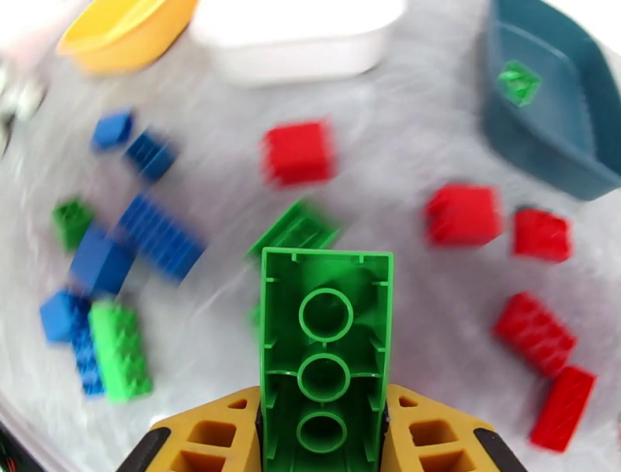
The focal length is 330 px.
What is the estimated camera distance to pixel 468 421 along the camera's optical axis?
0.064 m

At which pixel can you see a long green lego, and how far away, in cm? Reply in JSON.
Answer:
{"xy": [326, 334], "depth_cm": 7.4}

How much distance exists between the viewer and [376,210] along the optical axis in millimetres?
217

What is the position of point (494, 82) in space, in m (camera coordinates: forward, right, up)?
(0.176, 0.118, 0.104)

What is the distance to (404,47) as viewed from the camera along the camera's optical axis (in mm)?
263

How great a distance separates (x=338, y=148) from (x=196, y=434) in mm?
207

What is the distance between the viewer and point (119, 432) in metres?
0.174

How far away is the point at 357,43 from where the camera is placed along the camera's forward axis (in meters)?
0.202

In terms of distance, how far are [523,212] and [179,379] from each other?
0.872ft

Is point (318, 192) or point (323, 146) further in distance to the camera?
point (318, 192)

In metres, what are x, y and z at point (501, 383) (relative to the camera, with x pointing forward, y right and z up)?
(0.179, 0.125, -0.099)

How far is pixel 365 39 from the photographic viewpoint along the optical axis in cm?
19.9

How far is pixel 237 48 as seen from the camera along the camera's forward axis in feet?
0.648

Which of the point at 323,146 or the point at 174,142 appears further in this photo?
the point at 174,142

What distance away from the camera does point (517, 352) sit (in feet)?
0.599

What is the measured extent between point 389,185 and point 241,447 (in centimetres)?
19.5

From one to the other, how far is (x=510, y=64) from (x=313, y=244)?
0.814 ft

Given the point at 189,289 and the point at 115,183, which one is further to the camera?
the point at 115,183
